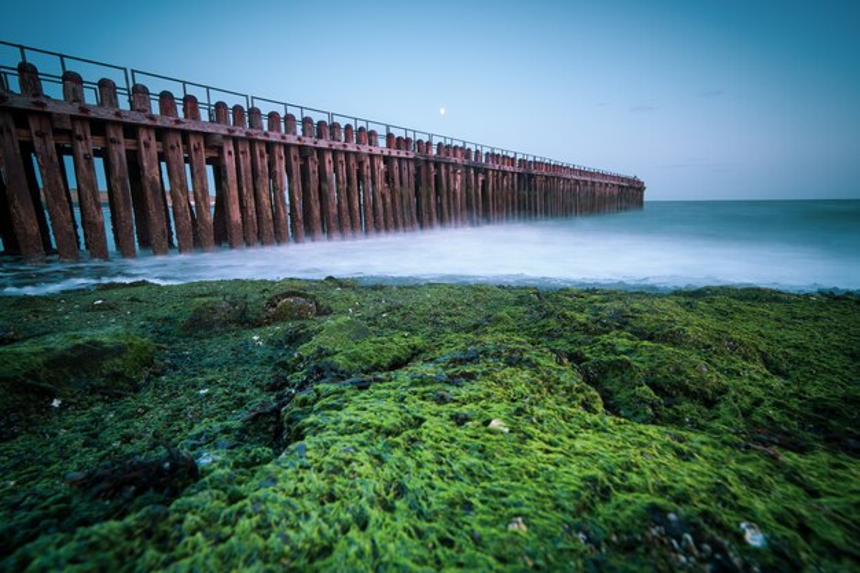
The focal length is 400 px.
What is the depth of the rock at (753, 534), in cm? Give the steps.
Edge pixels: (741, 522), (763, 547)
Actual size ≈ 9.1 cm
Apparent size = √((763 − 741)² + (547 − 522)²) = 33 px
Distance = focal length × actual size ÷ apparent size = 400 × 9.1 ÷ 33 = 110.3 cm
